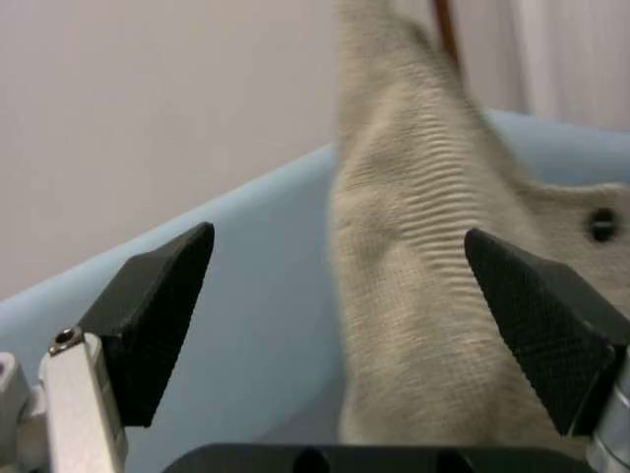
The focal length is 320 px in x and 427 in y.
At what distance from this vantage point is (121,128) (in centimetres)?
68.0

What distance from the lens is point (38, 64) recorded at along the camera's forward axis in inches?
24.59

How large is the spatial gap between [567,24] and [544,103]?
0.606 feet

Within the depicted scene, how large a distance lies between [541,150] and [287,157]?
1.792 feet

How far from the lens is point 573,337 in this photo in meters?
0.079

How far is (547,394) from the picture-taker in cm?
8.7

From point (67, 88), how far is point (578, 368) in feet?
2.741

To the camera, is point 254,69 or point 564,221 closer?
point 564,221

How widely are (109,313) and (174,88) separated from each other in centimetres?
74.4

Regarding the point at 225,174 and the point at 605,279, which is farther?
the point at 225,174

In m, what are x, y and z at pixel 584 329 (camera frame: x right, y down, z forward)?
(0.065, 0.016, 0.075)

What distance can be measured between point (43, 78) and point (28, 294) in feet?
1.058

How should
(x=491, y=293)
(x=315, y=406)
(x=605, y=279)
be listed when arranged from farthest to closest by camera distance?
1. (x=315, y=406)
2. (x=605, y=279)
3. (x=491, y=293)

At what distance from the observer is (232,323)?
620mm

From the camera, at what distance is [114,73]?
67.5 centimetres

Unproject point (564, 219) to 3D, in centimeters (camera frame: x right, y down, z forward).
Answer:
(20.6, -1.2, 25.7)

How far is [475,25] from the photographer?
3.589ft

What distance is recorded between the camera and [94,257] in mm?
597

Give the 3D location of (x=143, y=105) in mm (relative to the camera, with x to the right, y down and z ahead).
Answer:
(-369, -219, 696)

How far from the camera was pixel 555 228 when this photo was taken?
258 mm

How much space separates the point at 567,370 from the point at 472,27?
1257 millimetres

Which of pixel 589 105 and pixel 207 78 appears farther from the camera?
pixel 589 105

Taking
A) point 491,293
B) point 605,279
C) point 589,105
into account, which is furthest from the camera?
point 589,105
